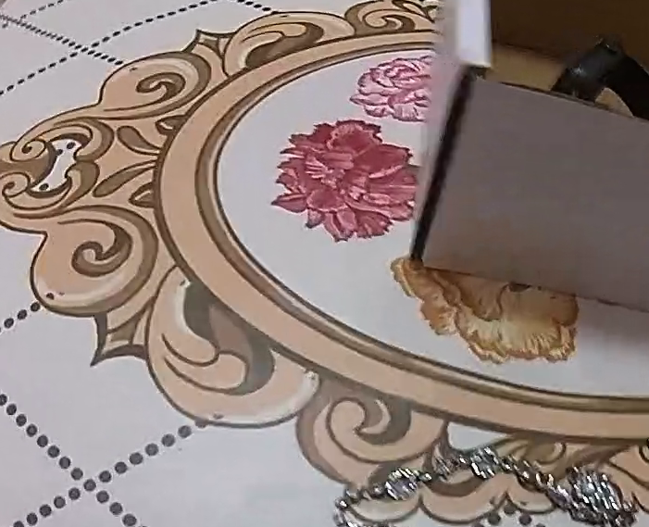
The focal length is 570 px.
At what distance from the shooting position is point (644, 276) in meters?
0.136

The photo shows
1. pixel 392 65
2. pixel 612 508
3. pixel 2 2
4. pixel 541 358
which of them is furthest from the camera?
pixel 2 2

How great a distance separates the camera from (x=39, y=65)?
0.689ft

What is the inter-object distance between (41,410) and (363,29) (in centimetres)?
17.6

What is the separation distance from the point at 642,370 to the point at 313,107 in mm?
133

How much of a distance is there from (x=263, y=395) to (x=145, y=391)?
0.031 meters

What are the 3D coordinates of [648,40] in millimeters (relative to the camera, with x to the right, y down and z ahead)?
(120, -97, 187)

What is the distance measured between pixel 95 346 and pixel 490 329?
0.347 ft

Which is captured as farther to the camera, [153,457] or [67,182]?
[67,182]

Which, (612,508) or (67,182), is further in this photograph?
(67,182)

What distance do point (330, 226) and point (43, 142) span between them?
4.38 inches

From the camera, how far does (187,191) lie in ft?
0.559

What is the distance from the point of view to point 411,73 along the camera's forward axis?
200 millimetres

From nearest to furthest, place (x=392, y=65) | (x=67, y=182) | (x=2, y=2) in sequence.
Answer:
(x=67, y=182), (x=392, y=65), (x=2, y=2)

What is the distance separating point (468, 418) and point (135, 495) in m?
0.085

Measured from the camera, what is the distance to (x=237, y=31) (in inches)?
8.39

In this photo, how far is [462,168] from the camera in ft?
0.391

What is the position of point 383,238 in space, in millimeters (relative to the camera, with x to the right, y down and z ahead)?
(17, -7, 161)

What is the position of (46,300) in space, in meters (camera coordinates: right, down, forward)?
(-0.081, 0.006, 0.152)

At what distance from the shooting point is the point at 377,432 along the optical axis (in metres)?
0.132

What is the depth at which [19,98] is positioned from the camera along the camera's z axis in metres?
0.200

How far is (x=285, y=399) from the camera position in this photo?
0.136 meters

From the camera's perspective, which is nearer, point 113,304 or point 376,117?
point 113,304
